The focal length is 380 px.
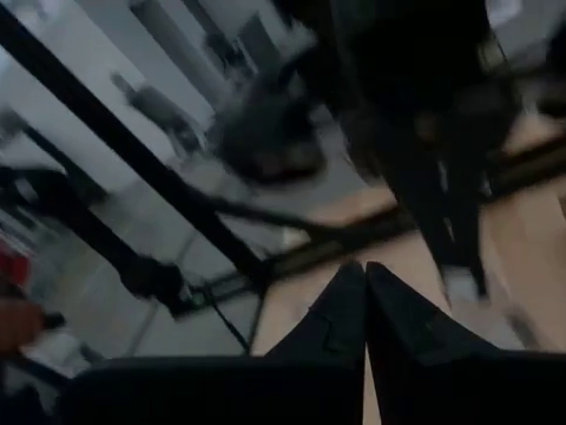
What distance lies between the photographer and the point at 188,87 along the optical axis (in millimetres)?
4934

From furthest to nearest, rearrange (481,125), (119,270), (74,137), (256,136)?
(74,137) > (119,270) > (256,136) > (481,125)

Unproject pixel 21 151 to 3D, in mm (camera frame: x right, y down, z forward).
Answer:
(-3027, -708, 4753)

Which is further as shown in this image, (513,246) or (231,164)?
(513,246)

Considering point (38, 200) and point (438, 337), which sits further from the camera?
point (38, 200)

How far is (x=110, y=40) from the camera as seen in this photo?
4326 millimetres

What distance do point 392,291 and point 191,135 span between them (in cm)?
301.3

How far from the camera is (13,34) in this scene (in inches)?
21.06

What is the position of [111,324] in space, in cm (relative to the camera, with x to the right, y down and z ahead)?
(-129.6, 84.9, 304.0)

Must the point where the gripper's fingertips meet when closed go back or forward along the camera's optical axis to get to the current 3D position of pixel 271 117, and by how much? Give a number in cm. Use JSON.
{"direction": "forward", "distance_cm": 6.4}

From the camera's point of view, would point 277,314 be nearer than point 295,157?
No

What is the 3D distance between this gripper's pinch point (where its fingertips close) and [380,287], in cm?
2.6

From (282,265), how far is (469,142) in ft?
2.050

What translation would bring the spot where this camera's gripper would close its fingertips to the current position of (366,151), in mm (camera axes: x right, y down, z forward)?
(14, -45, 53)

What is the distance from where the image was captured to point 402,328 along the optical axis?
0.064 metres

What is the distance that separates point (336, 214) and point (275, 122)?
2.017 feet

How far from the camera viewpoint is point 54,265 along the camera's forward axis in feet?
16.868

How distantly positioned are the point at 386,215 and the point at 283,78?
53.5 centimetres

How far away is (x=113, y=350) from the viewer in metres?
2.664

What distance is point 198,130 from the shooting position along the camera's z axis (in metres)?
2.976

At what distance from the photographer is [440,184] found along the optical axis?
0.150 meters

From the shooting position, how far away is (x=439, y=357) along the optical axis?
5.4 centimetres

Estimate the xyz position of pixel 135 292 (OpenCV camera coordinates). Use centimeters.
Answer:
(-30.8, 16.7, 83.5)

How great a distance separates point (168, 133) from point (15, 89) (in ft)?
8.895

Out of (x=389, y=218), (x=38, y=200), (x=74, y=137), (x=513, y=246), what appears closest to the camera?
(x=513, y=246)

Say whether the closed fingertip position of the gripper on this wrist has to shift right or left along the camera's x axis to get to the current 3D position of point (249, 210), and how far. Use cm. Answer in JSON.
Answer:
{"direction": "left", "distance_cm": 7.7}

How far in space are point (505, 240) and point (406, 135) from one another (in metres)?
0.411
